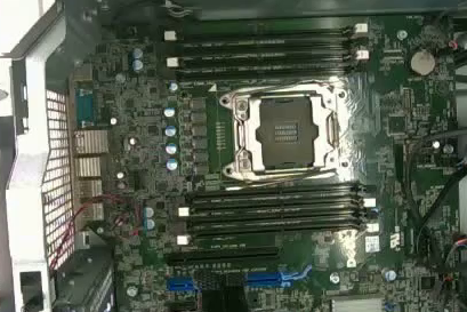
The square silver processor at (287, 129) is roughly 3 in across.
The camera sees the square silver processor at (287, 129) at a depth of 14 in.
